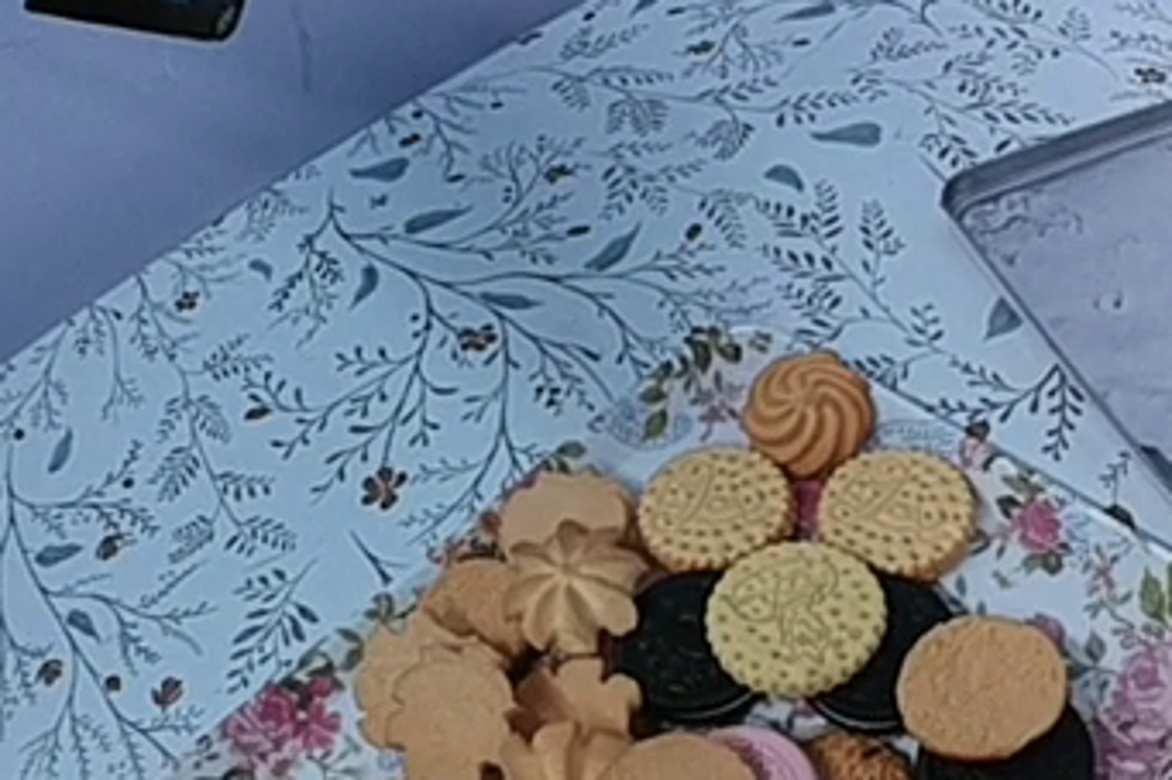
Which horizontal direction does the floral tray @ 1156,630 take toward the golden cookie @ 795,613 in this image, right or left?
Left

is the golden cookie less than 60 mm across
Yep

